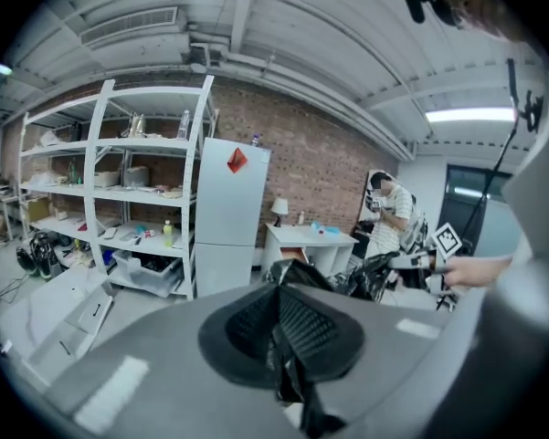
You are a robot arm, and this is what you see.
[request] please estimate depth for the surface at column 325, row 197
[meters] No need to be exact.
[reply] about 2.12 m
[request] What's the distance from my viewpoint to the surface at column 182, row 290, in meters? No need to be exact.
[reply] about 1.10 m
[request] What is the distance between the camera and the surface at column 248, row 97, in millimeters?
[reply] about 1354 mm
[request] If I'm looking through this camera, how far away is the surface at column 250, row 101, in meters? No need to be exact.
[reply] about 1.38 m
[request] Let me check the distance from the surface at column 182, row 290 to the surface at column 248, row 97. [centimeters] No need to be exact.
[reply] about 230 cm
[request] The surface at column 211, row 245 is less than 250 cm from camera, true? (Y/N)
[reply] Y
